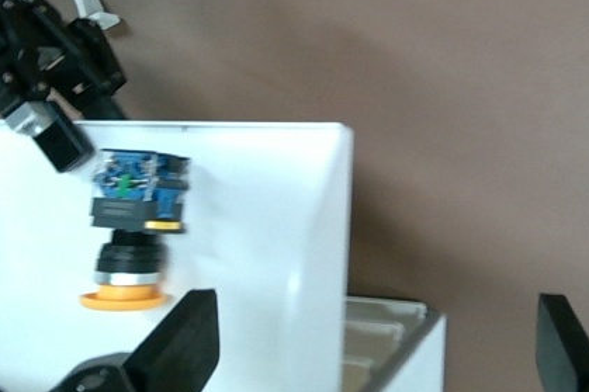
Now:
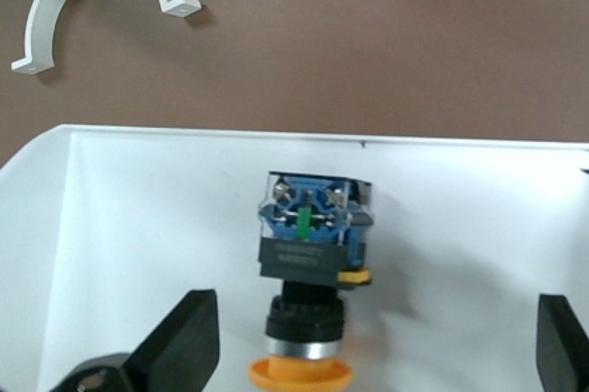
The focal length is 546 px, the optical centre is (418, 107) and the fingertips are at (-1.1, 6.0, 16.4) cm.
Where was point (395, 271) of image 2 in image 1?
[205, 224]
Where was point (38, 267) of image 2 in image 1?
out of view
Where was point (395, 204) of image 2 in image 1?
[207, 174]
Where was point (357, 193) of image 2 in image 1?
[168, 164]
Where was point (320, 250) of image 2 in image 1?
[133, 205]
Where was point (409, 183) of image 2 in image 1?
[219, 157]
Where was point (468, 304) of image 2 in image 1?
[257, 247]
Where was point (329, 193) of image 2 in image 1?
[143, 163]
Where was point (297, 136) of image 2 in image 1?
[137, 124]
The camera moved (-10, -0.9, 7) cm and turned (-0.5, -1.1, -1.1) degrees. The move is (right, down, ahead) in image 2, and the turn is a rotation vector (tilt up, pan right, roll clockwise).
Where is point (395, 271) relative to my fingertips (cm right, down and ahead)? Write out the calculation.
Same point in image 1: (205, 224)
Lens distortion: small
With the camera's turn undone = (205, 224) rotated by (0.5, 1.1, 1.1) degrees = (215, 214)
Disparity in x = 215 - 395 = -180 px
Pixels from centre = 215 - 418 = -203 px
Depth = (focal length * move right - pixels from centre * move ahead) / disparity = (546 * (-10) - (-203) * 7) / (-180) = (-5460 - (-1421)) / (-180) = -4039 / (-180) = 22.4 cm
Right of the camera = (x - centre x) * depth / focal length = (395 - 418) * 22.4 / 546 = -0.9 cm
Down from the camera = (y - centre y) * depth / focal length = (271 - 107) * 22.4 / 546 = 6.7 cm
From the fingertips = (right, down, depth) - fingertips = (-0.9, 6.7, 22.4) - (-1.1, 6.0, 16.4) = (0.2, 0.7, 6.0) cm
Would closing now pinch that exact spot? no
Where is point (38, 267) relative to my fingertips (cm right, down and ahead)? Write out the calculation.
Same point in image 1: out of view, so can't triangulate
Depth by eye: about 25.4 cm
Right of the camera: about -17.9 cm
Down from the camera: about 7.6 cm
From the fingertips = (right, down, depth) - fingertips = (-17.9, 7.6, 25.4) - (-1.1, 6.0, 16.4) = (-16.8, 1.6, 9.0) cm
Would closing now pinch that exact spot? no
